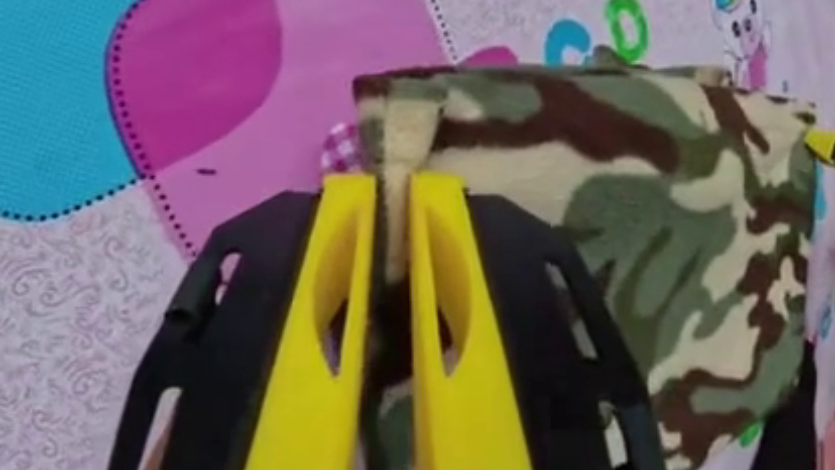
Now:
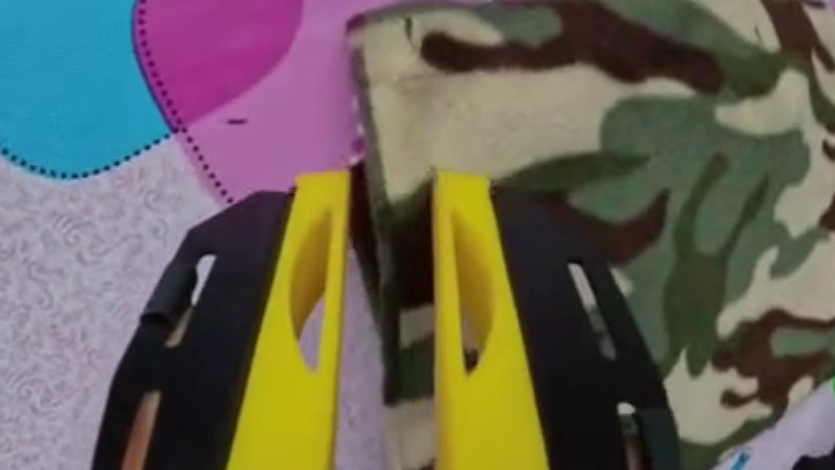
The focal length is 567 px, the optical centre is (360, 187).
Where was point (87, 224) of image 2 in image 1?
[40, 272]
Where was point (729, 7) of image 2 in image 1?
[679, 90]
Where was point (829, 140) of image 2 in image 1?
[750, 214]
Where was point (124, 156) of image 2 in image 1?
[84, 200]
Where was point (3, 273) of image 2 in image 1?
out of view
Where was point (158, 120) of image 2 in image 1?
[124, 163]
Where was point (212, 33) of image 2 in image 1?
[188, 78]
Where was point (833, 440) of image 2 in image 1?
out of view
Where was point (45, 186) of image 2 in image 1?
out of view
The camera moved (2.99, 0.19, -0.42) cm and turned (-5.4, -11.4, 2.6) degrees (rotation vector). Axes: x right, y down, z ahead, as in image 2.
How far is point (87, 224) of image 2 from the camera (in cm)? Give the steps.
In image 1: (40, 272)
Lens distortion: too large to triangulate
Depth: about 19.2 cm
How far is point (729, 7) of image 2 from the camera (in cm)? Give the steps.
In image 1: (679, 90)
Lens distortion: too large to triangulate
Depth: about 23.6 cm
